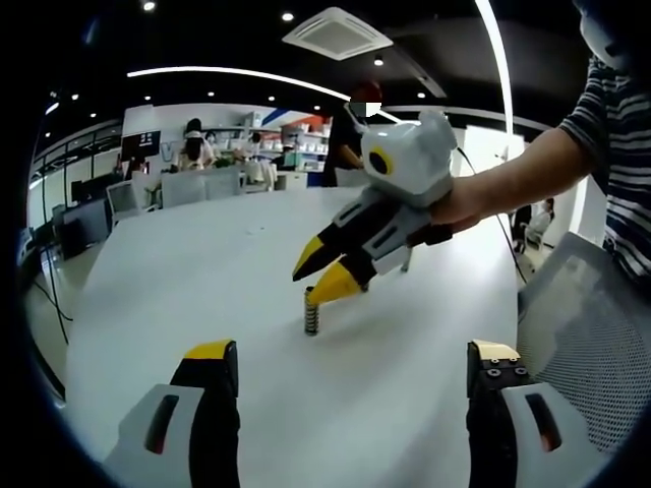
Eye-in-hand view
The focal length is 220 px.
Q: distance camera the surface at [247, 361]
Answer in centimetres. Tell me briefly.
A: The camera is separated from the surface at [247, 361] by 17.4 cm.
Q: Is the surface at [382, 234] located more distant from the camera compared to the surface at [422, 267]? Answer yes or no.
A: No.
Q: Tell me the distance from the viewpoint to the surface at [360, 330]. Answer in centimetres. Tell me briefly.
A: In this image, the depth of the surface at [360, 330] is roughly 23.6 cm.
